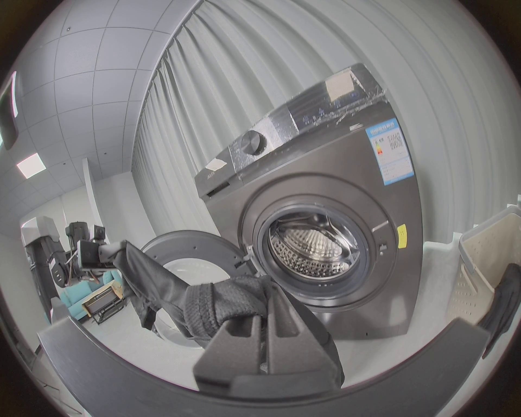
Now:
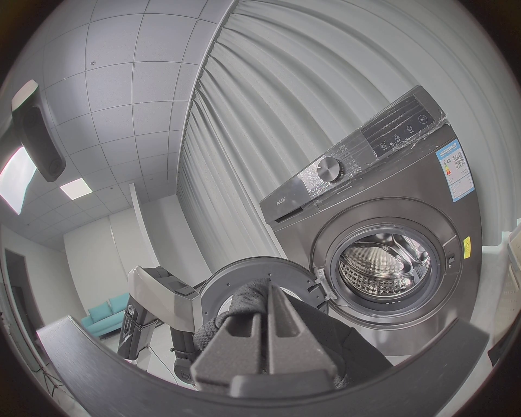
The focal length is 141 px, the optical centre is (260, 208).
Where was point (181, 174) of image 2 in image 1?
[136, 150]
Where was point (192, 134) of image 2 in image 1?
[151, 107]
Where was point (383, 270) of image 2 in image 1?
[318, 253]
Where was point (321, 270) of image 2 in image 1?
[250, 247]
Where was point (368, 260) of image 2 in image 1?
[305, 241]
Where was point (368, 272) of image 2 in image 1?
[304, 253]
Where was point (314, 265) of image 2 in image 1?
[243, 242]
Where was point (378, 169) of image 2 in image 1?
[299, 143]
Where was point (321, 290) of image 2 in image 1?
[249, 267]
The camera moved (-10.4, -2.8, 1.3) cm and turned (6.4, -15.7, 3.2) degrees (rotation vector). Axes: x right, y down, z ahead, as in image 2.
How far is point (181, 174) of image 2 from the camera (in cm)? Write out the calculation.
In image 1: (136, 150)
Lens distortion: too large to triangulate
Depth by eye ≈ 316.8 cm
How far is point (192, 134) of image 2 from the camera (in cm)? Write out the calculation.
In image 1: (151, 107)
Lens distortion: too large to triangulate
Depth by eye ≈ 207.0 cm
